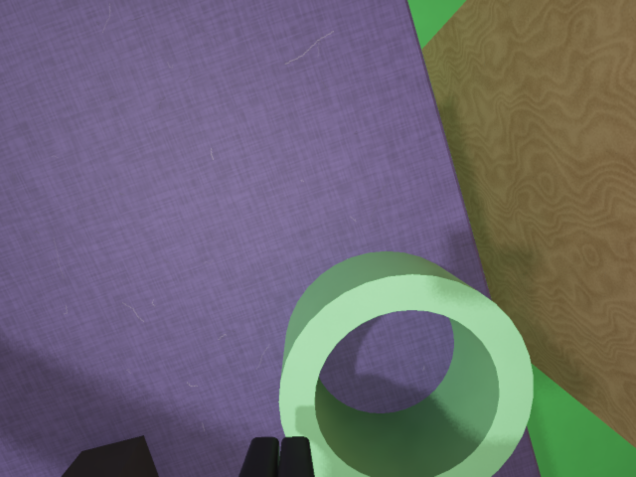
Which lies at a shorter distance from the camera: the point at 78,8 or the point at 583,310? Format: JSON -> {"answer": "point at 78,8"}
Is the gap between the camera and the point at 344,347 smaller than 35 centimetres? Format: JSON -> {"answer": true}
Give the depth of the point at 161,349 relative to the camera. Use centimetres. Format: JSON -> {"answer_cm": 19.9}
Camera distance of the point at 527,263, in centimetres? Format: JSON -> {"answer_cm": 76.6}
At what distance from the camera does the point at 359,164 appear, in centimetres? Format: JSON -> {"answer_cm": 18.8}
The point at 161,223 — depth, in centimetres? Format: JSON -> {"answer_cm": 18.9}
